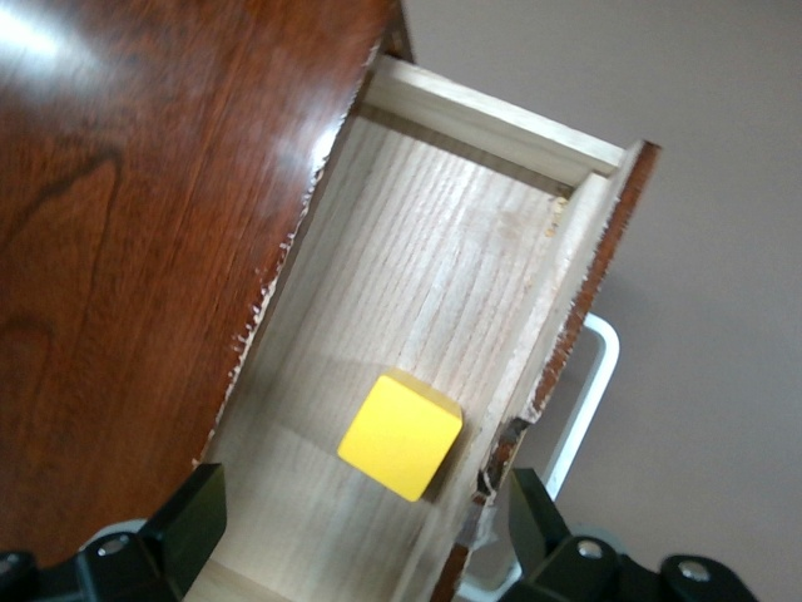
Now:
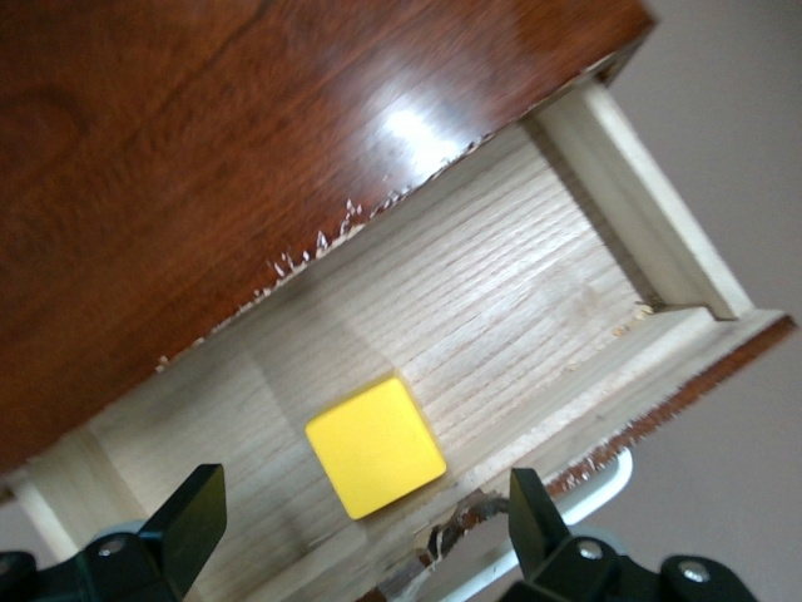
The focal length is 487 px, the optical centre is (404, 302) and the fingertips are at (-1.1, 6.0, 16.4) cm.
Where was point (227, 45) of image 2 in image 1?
[110, 213]
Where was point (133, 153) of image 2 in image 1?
[91, 329]
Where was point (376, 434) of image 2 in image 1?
[393, 427]
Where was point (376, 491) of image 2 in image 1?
[418, 470]
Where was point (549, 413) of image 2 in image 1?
[521, 330]
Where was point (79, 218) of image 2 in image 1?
[81, 397]
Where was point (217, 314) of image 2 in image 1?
[212, 406]
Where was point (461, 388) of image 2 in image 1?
[452, 352]
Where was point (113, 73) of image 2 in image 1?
[46, 281]
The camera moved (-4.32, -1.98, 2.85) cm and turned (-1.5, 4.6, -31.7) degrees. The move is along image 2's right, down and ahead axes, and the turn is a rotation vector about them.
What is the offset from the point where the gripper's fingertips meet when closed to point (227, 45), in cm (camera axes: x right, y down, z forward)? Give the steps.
Same point in image 1: (110, 213)
Lens distortion: small
With the camera's turn undone = (110, 213) rotated by (1.5, -4.6, 31.7) degrees = (154, 35)
Disparity in x = 154 − 227 = -73 px
Pixels from centre = 154 − 404 = -250 px
Depth = (focal length × move right − pixels from centre × move ahead) ÷ disparity = (487 × (-4.32) − (-250) × 2.85) ÷ (-73) = (-2103.84 − (-712.5)) ÷ (-73) = -1391.34 ÷ (-73) = 19.1 cm
Right of the camera ≈ -7.0 cm
Down from the camera ≈ -10.3 cm
From the fingertips = (right, down, depth) − fingertips = (-7.0, -10.3, 19.1) − (-1.1, 6.0, 16.4) = (-5.9, -16.3, 2.7) cm
Between the fingers? no
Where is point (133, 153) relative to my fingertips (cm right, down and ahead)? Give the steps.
Same point in image 1: (91, 329)
Lens distortion: small
With the camera's turn undone = (91, 329) rotated by (1.5, -4.6, 31.7) degrees = (72, 129)
Disparity in x = 72 − 133 = -61 px
Pixels from centre = 72 − 404 = -332 px
Depth = (focal length × move right − pixels from centre × move ahead) ÷ disparity = (487 × (-4.32) − (-332) × 2.85) ÷ (-61) = (-2103.84 − (-946.2)) ÷ (-61) = -1157.64 ÷ (-61) = 19.0 cm
Right of the camera = (x − centre x) × depth ÷ focal length = (133 − 404) × 19.0 ÷ 487 = -10.6 cm
Down from the camera = (y − centre y) × depth ÷ focal length = (153 − 302) × 19.0 ÷ 487 = -5.8 cm
From the fingertips = (right, down, depth) − fingertips = (-10.6, -5.8, 19.0) − (-1.1, 6.0, 16.4) = (-9.5, -11.8, 2.6) cm
Between the fingers? no
